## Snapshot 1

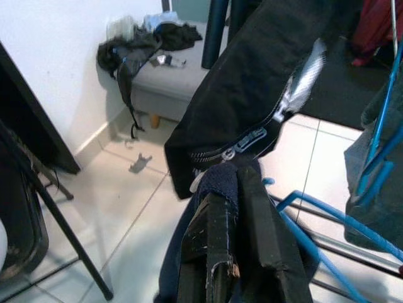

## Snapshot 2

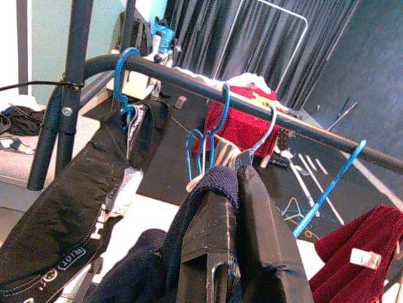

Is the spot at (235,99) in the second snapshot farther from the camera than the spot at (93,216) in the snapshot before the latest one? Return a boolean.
False

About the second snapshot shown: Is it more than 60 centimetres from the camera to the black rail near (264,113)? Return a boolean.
False

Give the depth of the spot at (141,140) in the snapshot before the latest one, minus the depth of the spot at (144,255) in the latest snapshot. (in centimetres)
100.5 centimetres

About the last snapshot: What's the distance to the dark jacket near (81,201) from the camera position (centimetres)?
Approx. 27.4 centimetres

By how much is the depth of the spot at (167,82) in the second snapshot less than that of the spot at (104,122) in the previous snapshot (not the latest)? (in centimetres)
73.9 centimetres

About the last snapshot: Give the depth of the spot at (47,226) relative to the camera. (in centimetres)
Approx. 25.9 centimetres

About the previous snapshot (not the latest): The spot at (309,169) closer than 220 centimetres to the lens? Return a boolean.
True

